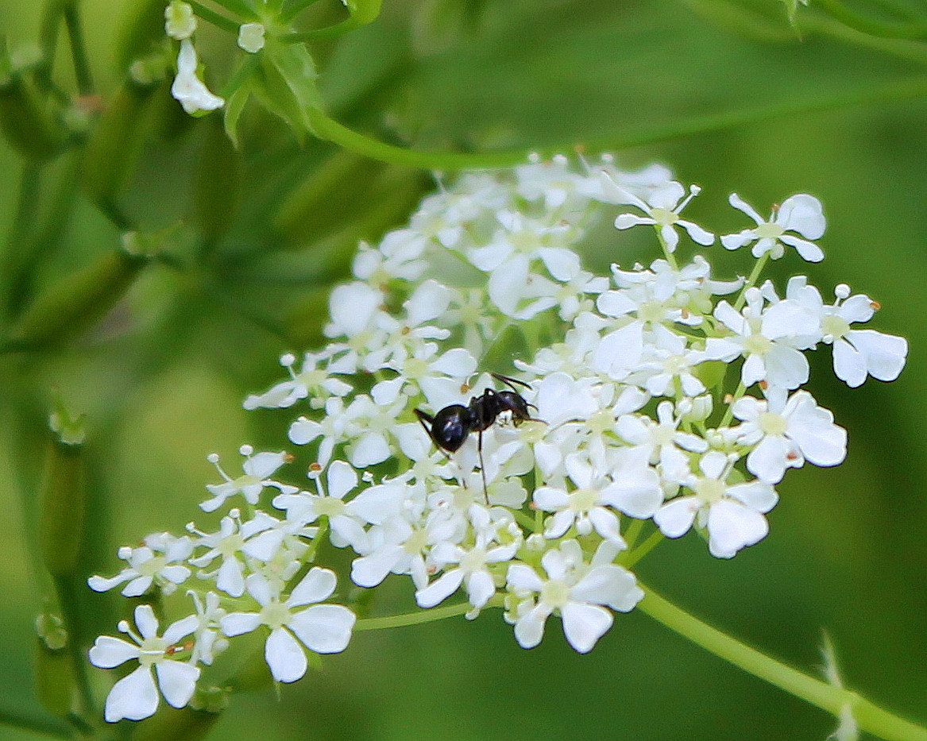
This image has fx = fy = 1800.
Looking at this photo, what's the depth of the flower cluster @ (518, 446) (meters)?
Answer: 0.08 m
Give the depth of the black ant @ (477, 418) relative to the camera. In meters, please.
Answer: 0.08 m
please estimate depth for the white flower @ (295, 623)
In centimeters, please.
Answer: 8 cm
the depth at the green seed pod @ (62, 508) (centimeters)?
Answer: 8 cm
